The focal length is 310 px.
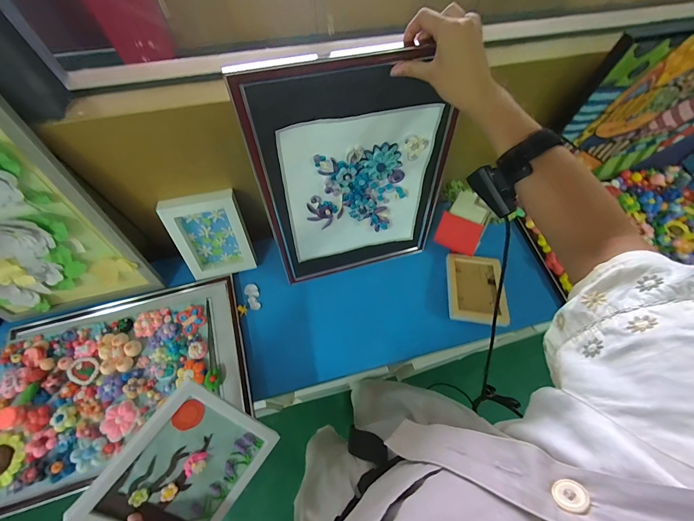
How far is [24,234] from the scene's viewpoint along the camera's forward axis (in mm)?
477

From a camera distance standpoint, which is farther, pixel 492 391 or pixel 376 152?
pixel 492 391

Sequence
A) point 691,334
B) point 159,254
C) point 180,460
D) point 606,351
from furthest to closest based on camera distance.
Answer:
1. point 159,254
2. point 180,460
3. point 606,351
4. point 691,334

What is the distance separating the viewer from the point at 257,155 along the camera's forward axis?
0.420 meters

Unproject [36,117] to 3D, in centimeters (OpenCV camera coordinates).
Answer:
(-39.1, -18.0, 39.2)

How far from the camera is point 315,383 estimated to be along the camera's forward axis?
626 millimetres

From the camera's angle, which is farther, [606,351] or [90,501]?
[90,501]

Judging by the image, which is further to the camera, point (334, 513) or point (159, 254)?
point (159, 254)

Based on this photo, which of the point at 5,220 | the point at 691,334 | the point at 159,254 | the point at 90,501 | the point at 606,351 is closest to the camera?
the point at 691,334

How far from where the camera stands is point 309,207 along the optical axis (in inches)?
20.44

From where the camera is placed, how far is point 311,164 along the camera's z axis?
45.5 cm

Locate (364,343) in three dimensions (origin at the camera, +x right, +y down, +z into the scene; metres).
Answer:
(0.039, 0.180, 0.676)

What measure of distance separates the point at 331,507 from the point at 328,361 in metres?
0.291

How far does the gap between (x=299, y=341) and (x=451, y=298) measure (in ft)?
1.076

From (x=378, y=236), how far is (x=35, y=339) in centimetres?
68.6

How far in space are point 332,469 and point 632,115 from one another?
845 mm

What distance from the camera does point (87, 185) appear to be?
0.490 meters

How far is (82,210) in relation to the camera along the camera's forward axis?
1.561ft

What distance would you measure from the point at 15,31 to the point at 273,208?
0.339m

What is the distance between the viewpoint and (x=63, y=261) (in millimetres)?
534

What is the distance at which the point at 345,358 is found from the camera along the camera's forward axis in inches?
25.88

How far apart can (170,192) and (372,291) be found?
46.4cm

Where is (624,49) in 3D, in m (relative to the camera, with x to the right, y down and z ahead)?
(0.414, -0.314, 0.462)
